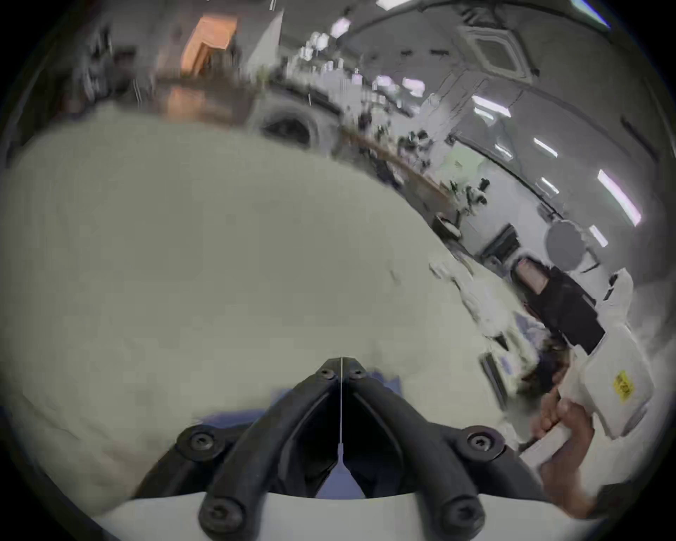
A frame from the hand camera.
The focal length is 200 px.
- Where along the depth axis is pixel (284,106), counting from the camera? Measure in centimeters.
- 97.3cm
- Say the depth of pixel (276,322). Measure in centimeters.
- 23.9cm
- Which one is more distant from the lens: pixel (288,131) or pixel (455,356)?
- pixel (288,131)
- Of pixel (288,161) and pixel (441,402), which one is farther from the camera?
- pixel (288,161)
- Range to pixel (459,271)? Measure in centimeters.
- 64.3cm
